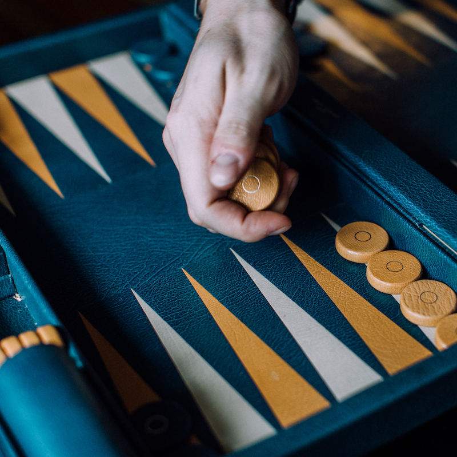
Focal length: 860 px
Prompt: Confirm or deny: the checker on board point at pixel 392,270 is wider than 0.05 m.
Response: No.

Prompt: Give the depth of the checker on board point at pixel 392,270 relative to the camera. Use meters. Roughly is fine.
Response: 0.50 m.

